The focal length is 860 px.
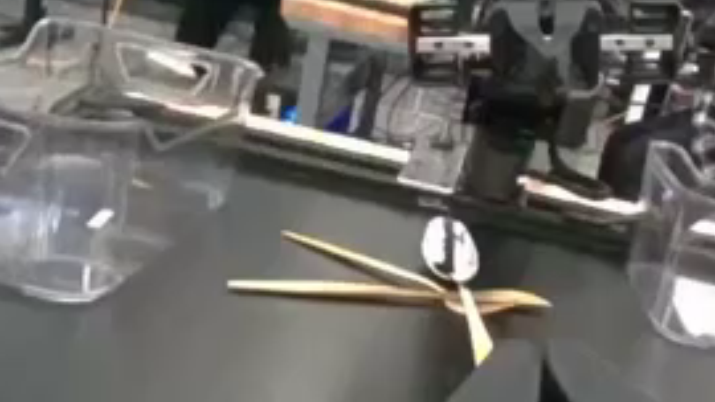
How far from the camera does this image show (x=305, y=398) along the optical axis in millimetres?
439

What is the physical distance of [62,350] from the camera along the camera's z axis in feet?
1.462

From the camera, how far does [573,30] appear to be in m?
0.546

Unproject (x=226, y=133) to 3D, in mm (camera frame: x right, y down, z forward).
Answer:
(-97, -51, 669)

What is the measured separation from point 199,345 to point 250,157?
350 millimetres

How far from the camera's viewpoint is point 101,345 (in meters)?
0.457

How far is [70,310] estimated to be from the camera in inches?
19.12

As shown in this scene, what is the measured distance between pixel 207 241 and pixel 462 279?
180 millimetres

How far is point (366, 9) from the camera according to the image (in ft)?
7.252

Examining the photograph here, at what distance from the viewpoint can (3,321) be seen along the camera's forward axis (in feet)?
1.527

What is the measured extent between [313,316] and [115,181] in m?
0.138

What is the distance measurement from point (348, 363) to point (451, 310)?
0.373 feet

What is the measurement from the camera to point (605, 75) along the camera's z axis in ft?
1.897

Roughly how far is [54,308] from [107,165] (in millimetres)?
83

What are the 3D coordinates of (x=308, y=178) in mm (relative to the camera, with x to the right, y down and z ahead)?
(-41, -19, 773)

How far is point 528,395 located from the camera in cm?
8.5

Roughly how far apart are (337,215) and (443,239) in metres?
0.089

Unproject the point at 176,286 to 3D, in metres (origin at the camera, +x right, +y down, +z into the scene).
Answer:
(-0.108, 0.053, 0.534)
